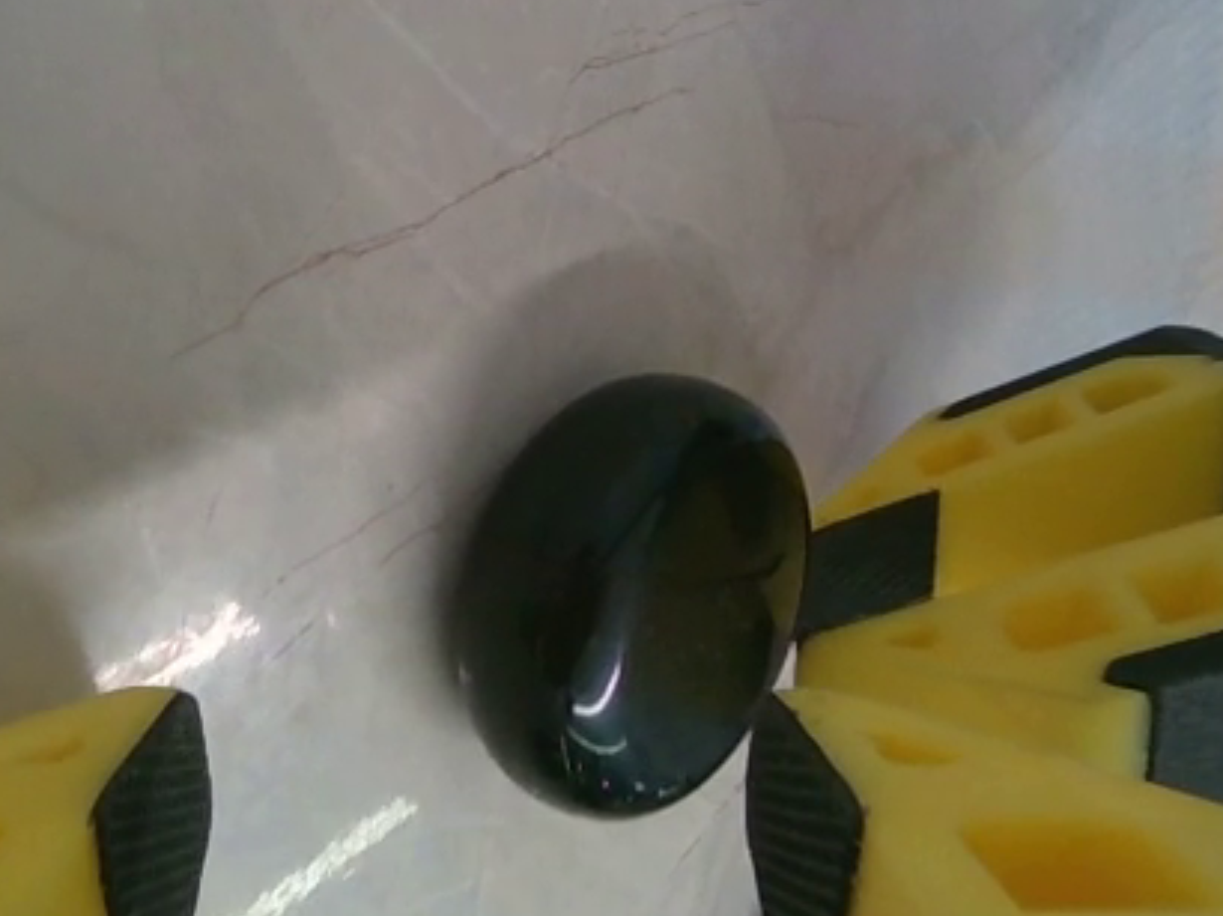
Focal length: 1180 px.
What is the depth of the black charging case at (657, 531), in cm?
12.2
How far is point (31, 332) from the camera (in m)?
0.09
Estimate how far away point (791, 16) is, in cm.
15.4
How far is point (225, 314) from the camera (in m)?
0.10
